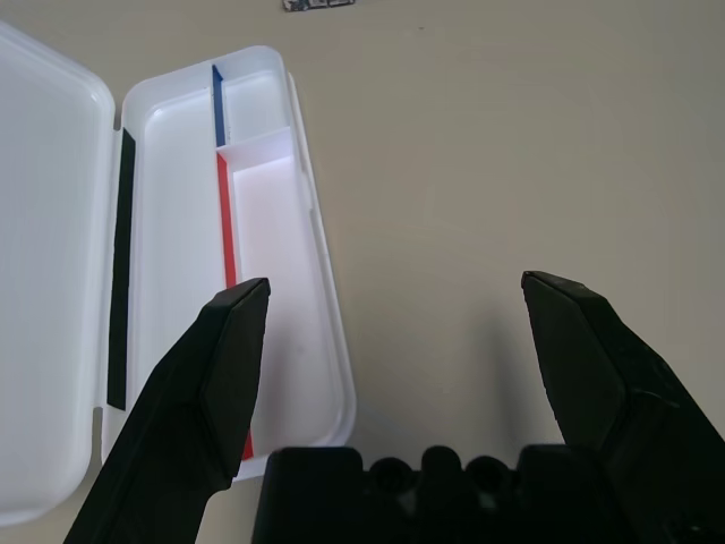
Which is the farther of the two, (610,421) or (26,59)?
(26,59)

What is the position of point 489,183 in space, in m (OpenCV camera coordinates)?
(0.051, -0.036, 0.179)

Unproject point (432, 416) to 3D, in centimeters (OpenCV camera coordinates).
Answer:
(2.3, 4.6, 14.4)

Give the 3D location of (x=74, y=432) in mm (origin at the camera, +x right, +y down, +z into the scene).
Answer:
(-100, 55, 154)

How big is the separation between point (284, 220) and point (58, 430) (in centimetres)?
11.0

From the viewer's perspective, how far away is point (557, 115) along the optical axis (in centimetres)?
19.1

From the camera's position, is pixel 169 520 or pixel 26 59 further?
pixel 26 59

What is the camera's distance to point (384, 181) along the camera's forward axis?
18.9 cm

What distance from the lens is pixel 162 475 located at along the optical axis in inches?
2.89

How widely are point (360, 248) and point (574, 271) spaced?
0.260 feet

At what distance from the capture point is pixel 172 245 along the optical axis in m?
0.188

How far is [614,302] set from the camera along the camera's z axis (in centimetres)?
15.4

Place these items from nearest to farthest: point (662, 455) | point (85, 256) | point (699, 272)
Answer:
point (662, 455), point (699, 272), point (85, 256)

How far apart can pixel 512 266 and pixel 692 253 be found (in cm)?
6.3

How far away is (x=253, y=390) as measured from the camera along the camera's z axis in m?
0.109

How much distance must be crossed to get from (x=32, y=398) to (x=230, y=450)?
0.101 meters

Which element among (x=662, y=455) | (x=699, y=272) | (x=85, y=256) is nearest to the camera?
(x=662, y=455)

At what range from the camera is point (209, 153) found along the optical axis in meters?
0.206

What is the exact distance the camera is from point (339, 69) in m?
0.224

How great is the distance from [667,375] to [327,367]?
0.103 meters

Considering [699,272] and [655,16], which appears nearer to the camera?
[699,272]

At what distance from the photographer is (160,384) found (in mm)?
81
